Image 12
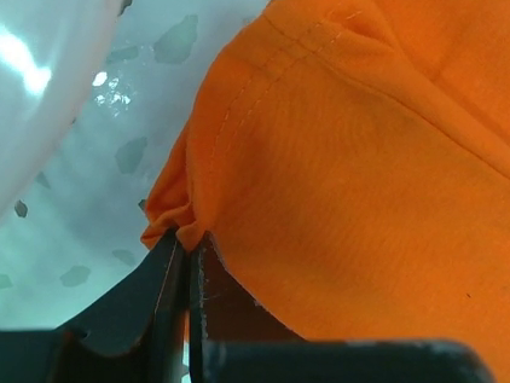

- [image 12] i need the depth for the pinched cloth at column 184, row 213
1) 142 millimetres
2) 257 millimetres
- 1)
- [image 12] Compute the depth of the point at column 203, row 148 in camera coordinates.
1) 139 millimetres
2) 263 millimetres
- 1)
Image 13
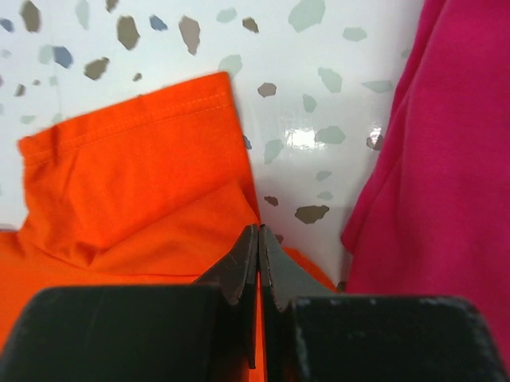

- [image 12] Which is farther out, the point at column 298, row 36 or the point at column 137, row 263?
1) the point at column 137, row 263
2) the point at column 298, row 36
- 1)
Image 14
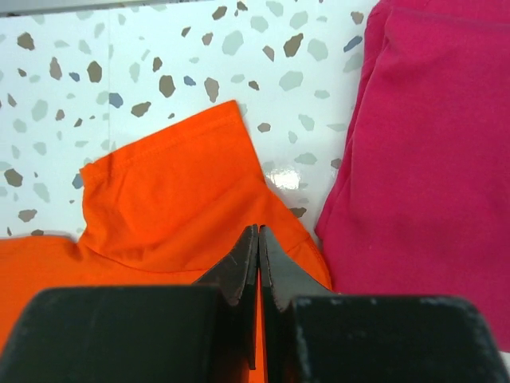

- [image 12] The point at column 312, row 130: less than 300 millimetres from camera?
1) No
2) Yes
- 2)
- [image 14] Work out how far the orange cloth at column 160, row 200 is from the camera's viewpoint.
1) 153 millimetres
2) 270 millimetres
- 2)
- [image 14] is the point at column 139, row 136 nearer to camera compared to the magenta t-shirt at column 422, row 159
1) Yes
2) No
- 2)
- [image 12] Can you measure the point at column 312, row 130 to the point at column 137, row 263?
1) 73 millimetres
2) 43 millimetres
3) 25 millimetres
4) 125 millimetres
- 1)
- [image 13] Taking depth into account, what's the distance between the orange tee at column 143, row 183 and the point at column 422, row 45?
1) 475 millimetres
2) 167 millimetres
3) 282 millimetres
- 2)
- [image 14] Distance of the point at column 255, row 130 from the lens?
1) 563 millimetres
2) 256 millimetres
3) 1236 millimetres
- 2)
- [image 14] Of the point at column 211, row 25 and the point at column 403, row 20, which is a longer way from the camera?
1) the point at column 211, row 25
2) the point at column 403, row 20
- 1)
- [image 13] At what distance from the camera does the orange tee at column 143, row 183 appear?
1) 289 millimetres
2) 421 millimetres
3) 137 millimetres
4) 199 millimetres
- 4)
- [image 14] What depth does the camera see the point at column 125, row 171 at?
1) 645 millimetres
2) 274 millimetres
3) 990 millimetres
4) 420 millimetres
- 2)
